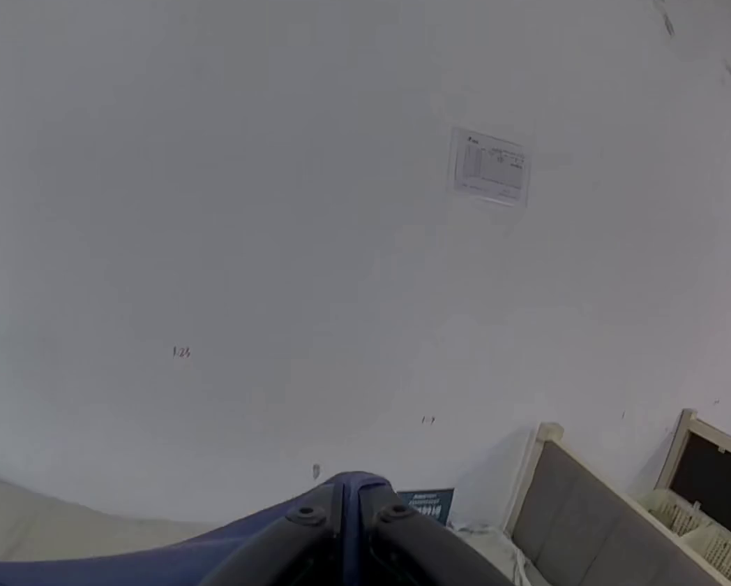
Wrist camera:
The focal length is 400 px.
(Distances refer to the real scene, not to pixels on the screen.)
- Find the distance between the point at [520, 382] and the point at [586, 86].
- 87.0 centimeters
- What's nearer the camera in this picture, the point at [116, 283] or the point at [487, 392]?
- the point at [116, 283]
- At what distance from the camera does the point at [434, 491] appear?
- 102.0 centimeters
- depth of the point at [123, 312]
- 80.1 centimeters
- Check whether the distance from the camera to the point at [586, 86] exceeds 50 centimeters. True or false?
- true
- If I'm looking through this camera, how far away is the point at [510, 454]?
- 105.2 centimeters
